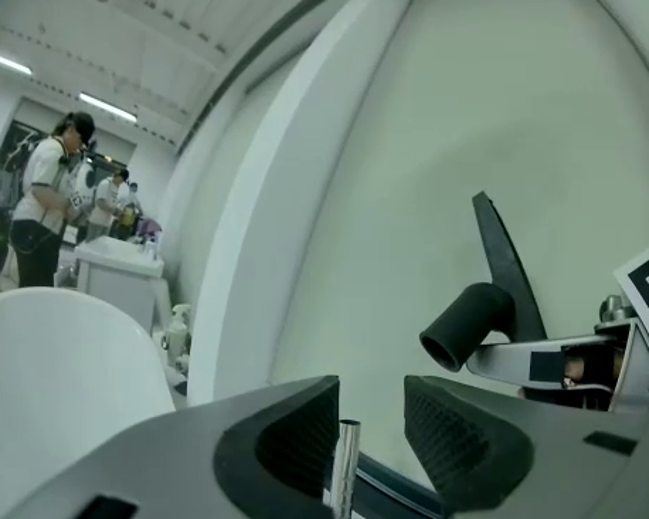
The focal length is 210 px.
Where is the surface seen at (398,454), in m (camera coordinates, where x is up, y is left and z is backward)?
(-0.326, -0.109, -0.260)

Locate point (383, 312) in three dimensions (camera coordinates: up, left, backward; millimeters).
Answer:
(-95, -103, -361)

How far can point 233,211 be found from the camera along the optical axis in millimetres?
526

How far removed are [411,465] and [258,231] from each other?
1.724ft

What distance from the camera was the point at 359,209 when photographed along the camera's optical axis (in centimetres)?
46.7

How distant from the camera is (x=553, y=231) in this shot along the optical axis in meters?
0.20

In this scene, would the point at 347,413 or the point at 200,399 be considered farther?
the point at 200,399

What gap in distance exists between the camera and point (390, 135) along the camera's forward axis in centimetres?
46.8

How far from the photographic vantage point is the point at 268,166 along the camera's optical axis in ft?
1.50

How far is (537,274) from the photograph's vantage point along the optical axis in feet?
0.68

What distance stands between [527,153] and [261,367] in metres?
0.70

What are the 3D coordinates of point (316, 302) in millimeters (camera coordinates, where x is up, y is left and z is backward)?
(-97, 19, -481)

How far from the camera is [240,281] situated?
1.456 feet

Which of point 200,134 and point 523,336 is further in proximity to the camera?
point 200,134

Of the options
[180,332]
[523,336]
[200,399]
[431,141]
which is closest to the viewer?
[523,336]

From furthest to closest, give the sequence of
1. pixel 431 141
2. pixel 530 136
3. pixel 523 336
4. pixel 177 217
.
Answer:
pixel 177 217 → pixel 431 141 → pixel 530 136 → pixel 523 336

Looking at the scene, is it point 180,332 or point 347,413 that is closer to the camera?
point 347,413

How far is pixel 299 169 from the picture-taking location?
1.633 ft

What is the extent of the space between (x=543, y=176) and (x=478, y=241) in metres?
0.16

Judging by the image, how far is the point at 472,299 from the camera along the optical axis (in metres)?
0.13

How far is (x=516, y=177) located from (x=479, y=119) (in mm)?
165

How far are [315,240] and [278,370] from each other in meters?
0.34

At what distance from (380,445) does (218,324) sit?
1.302 feet
